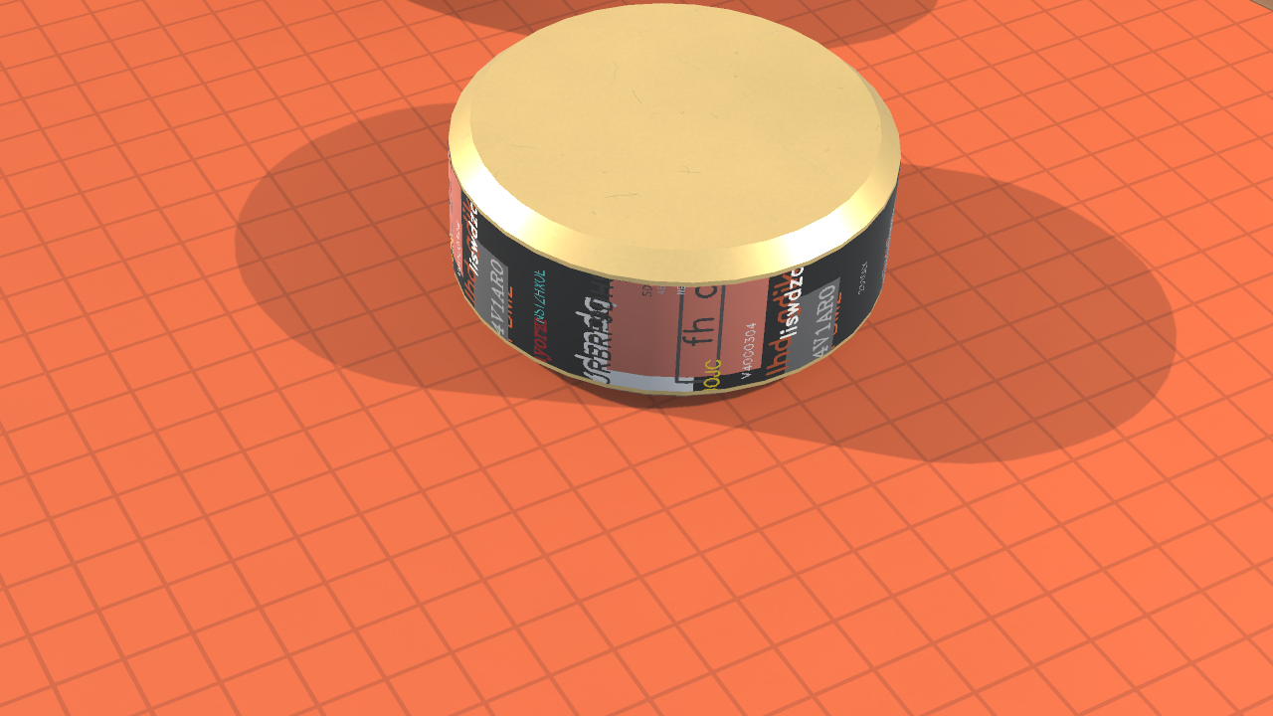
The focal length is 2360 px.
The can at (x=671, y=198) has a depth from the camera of 42.3 cm.
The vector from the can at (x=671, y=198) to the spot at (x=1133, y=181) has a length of 11.7 cm.
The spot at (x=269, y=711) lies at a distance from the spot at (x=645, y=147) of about 12.6 cm.
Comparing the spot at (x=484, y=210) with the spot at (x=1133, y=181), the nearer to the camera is the spot at (x=484, y=210).
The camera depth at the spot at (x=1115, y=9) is 53.6 cm.
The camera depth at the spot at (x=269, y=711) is 37.8 cm.
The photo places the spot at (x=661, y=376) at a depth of 42.7 cm.
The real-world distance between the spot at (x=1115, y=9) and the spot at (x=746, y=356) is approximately 16.2 cm.
